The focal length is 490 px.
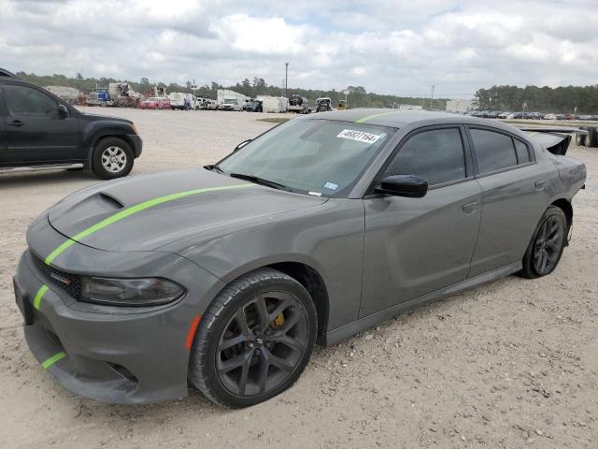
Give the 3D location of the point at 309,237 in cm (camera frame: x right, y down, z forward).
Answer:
(6, 7, 271)

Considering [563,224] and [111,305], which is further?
[563,224]

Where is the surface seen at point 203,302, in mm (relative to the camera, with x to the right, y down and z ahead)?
(-447, 364, 2303)

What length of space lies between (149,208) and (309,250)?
912 mm

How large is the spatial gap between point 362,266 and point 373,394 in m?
0.74

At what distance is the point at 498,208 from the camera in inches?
152

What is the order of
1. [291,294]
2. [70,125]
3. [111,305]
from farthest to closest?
[70,125], [291,294], [111,305]

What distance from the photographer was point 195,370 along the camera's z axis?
2.40 metres

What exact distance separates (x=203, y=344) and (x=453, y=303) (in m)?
2.48

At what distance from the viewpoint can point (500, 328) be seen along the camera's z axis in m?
3.70

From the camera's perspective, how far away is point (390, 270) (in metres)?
3.16

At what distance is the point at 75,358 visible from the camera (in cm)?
232

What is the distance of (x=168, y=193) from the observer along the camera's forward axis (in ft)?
9.75

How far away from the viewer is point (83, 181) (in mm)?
8742

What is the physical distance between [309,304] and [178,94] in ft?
202

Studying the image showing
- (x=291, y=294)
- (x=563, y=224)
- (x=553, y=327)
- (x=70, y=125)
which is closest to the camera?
(x=291, y=294)

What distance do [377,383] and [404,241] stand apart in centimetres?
90

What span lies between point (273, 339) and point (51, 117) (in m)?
7.22

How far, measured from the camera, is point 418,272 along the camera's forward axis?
336cm

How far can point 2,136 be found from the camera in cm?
768

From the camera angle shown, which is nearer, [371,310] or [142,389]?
[142,389]

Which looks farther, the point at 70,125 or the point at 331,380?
the point at 70,125

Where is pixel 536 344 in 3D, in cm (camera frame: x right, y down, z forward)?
(168, 85, 348)
